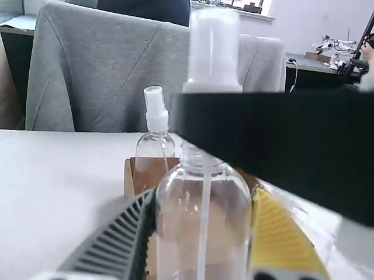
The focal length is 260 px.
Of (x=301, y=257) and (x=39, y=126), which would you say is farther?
(x=39, y=126)

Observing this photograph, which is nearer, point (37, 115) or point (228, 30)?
point (228, 30)

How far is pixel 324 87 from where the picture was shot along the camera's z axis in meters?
2.10

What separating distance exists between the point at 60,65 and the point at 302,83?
198.5 cm

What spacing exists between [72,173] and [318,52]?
8.265ft

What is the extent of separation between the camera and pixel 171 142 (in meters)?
0.29

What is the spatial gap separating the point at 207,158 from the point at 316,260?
0.161ft

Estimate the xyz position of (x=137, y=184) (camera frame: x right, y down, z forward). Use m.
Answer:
(-0.056, 0.049, 0.295)

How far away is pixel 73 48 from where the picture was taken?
0.45 metres

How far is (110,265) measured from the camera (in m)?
0.08

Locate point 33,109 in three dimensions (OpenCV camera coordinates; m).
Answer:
(-0.266, -0.053, 0.459)

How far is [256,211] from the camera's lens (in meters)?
0.11

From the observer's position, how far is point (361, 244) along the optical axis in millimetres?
310

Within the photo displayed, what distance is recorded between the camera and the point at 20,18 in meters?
1.41

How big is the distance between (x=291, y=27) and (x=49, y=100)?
97.60 inches

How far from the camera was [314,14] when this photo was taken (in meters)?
2.38

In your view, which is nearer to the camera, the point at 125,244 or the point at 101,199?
the point at 125,244
